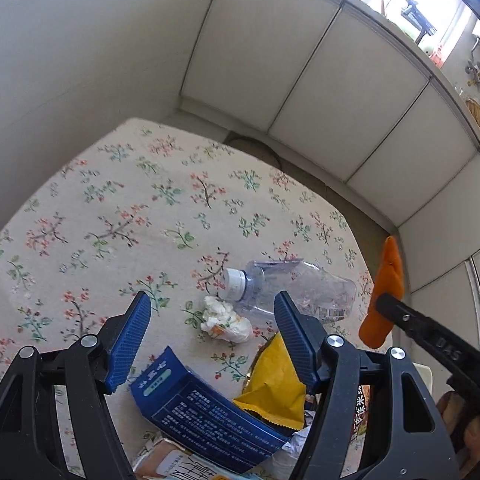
The longest measurement of the crumpled tissue is around 50 millimeters.
From the lens, the floral tablecloth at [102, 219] is about 242 millimeters away.
The camera is separated from the dark blue box by 134 millimeters.
